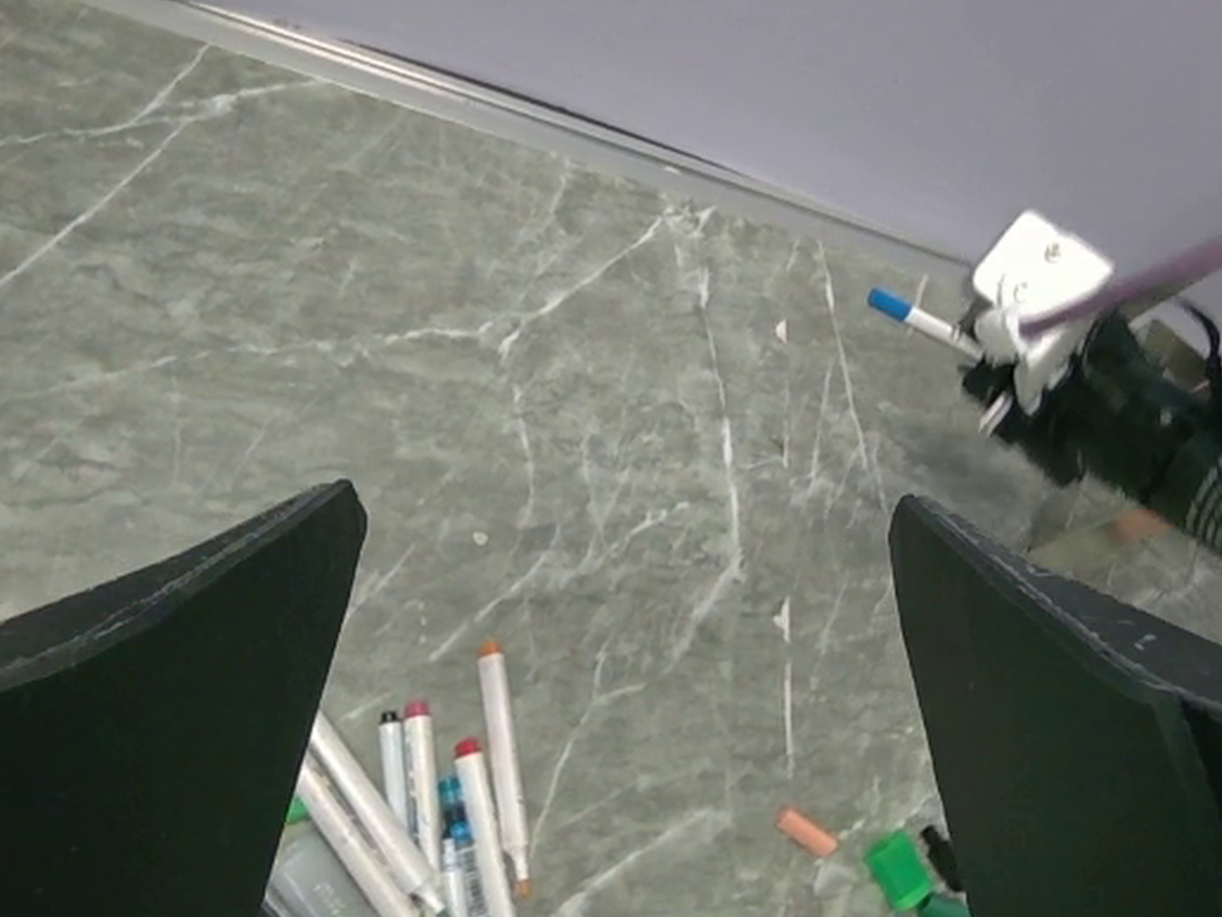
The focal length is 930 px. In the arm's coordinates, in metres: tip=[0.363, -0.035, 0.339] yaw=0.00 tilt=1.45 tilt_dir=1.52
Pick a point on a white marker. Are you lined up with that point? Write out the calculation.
White marker: pixel (491, 657)
Going straight down, the gripper lands at: (365, 791)
Offset right in the picture ≈ 0.049 m
Offset up in the picture ≈ 0.065 m
Picture right, in the arm's axes = (cos(yaw), sin(yaw)) = (cos(0.00), sin(0.00)) = (1.000, 0.000)
Picture up, in the arm's axes = (-sin(yaw), cos(yaw)) = (0.000, 1.000)
Move = offset right · picture right + offset up · picture up = 0.049 · (1.000, 0.000) + 0.065 · (0.000, 1.000) = (0.049, 0.065) m
Goal = tip + move = (0.363, -0.035) + (0.049, 0.065) = (0.412, 0.030) m
Distance to move = √(0.049² + 0.065²) = 0.081 m
Lined up (within 0.02 m)? 0.081 ≥ 0.02, so no
